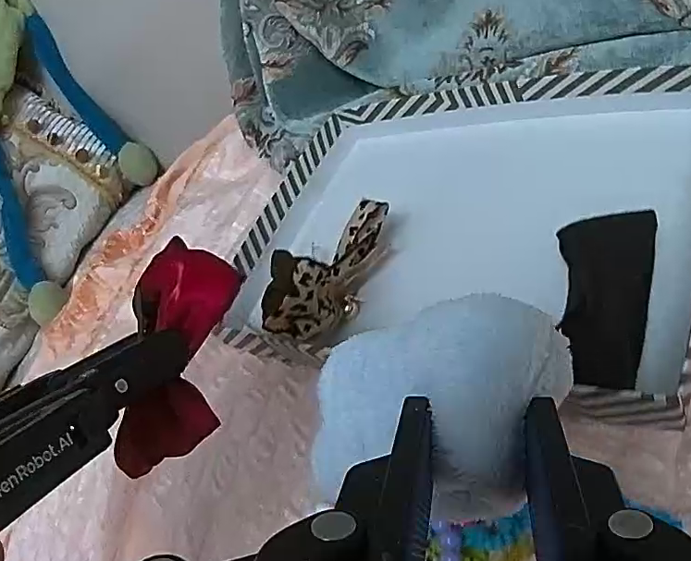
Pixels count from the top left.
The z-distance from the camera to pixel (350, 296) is 37 centimetres.
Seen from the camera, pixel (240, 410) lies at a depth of 37 centimetres.
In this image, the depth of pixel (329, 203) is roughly 48 centimetres.
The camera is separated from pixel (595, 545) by 7 centimetres.
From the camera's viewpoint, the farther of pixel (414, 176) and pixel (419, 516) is pixel (414, 176).
